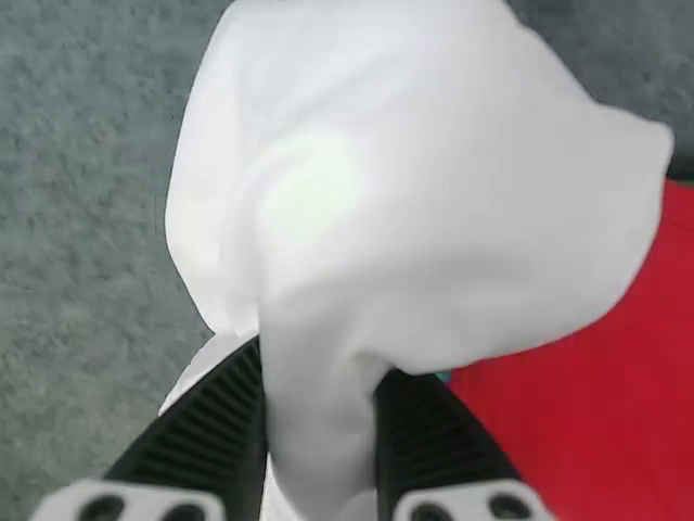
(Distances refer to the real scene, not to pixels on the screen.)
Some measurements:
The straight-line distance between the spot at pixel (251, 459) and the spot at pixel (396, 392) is 3.3 cm.
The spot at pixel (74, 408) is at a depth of 27.9 cm.
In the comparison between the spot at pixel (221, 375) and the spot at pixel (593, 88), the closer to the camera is the spot at pixel (221, 375).
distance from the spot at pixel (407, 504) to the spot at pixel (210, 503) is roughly 3.0 cm
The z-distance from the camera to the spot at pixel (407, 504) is 7.6 cm.
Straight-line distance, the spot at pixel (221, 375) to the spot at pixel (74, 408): 22.6 cm.
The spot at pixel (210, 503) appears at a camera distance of 7.2 cm.
